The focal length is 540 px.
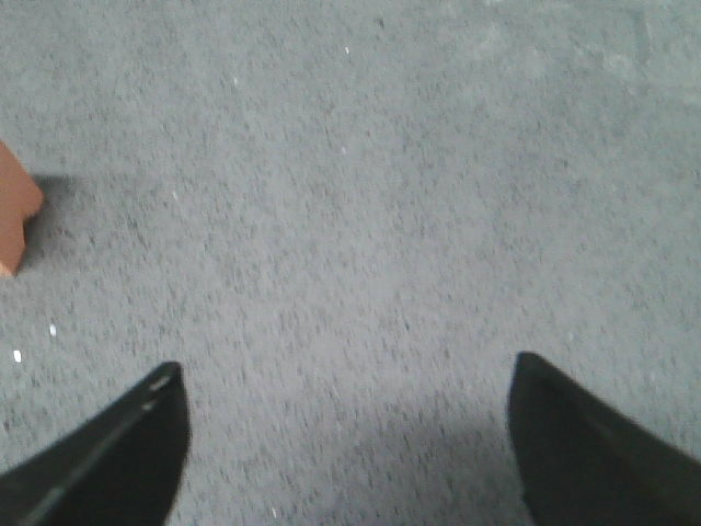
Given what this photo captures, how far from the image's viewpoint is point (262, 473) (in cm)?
27.1

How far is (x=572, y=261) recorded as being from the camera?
34.2 centimetres

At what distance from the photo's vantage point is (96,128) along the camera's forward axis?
0.396m

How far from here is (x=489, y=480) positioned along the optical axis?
0.892ft

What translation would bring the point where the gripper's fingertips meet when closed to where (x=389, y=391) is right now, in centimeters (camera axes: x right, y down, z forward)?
(2.0, 4.5, 17.8)

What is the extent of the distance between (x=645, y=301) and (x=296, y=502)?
233 millimetres

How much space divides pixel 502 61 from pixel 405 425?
1.013 ft

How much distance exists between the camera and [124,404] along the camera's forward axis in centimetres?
9.3

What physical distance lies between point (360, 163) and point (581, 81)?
197 millimetres

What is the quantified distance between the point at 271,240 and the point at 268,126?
0.102 metres

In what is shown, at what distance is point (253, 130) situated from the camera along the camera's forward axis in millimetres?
398

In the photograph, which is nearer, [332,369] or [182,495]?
[182,495]

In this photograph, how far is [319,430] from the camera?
283mm

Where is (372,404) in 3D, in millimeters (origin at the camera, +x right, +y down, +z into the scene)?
(14, 83, 291)

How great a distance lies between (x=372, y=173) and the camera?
37.8 cm

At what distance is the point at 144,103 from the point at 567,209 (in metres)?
0.317

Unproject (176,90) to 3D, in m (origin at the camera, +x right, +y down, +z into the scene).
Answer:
(-0.131, -0.124, 0.419)

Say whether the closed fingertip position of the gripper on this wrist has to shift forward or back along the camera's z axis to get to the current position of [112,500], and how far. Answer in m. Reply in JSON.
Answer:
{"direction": "back", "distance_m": 0.038}

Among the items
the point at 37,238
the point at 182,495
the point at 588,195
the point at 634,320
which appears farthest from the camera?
the point at 588,195

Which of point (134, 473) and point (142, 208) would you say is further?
point (142, 208)

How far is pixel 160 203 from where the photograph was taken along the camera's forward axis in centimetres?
36.1

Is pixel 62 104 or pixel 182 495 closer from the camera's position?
pixel 182 495

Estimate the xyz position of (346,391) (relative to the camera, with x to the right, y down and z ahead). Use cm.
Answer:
(0.0, 7.7, 29.5)

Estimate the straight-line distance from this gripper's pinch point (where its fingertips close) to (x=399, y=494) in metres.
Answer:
0.177

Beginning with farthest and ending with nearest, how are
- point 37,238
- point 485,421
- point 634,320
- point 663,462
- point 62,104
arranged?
point 62,104
point 37,238
point 634,320
point 485,421
point 663,462

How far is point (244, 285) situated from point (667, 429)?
0.246 metres

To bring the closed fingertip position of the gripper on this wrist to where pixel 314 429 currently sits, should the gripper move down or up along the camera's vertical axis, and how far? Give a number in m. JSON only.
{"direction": "down", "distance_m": 0.062}
